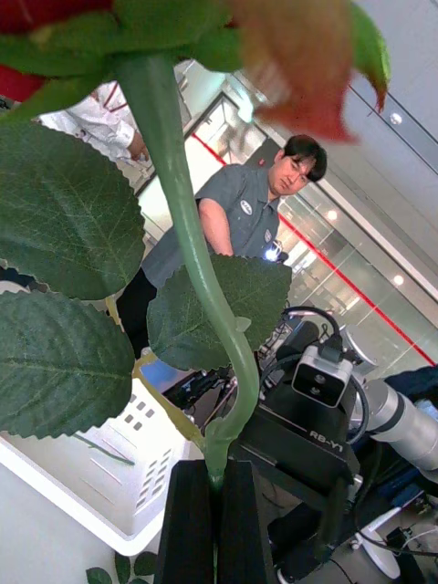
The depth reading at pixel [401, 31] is 2.37 m.
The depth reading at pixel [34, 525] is 0.49 m.
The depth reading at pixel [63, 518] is 0.52 m.
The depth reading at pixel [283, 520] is 2.12 m.
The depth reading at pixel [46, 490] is 0.51 m.
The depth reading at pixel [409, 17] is 2.25 m.
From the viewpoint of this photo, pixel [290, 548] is 1.98 m away.
